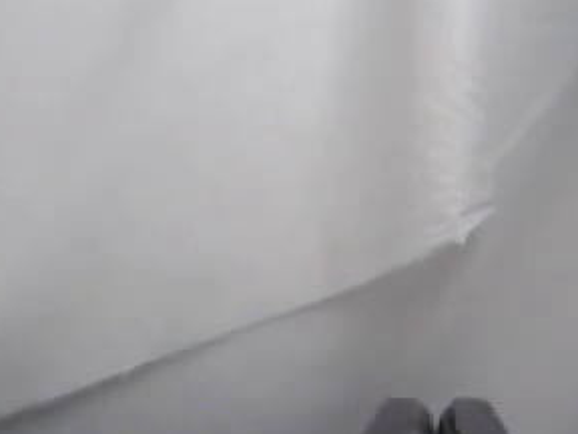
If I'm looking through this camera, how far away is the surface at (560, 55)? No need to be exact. 0.82 meters.
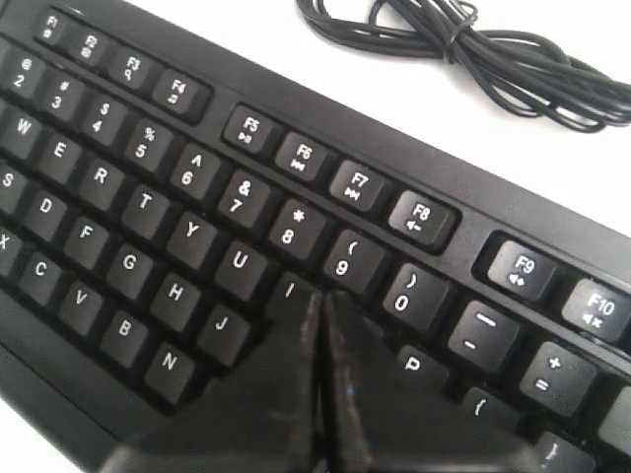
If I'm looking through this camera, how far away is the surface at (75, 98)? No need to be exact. 0.17 meters.
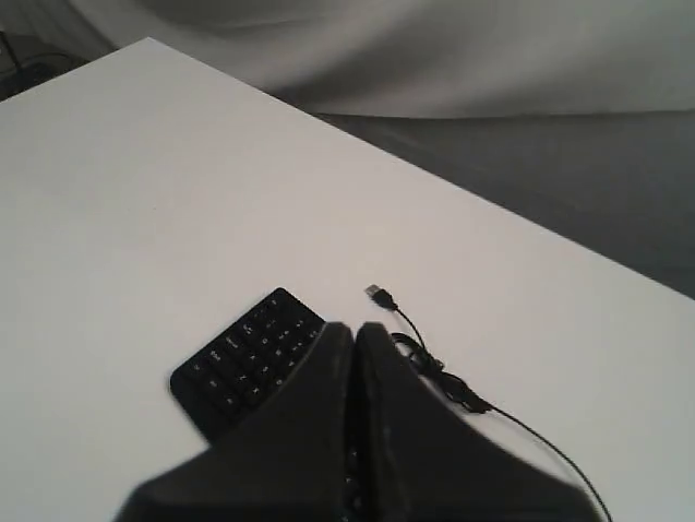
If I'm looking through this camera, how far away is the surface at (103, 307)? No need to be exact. 0.58 meters.
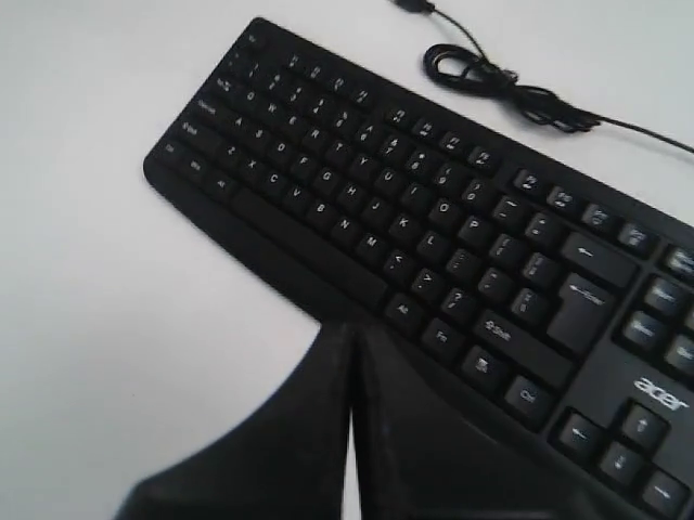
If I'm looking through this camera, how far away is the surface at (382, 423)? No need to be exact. 0.07 meters.
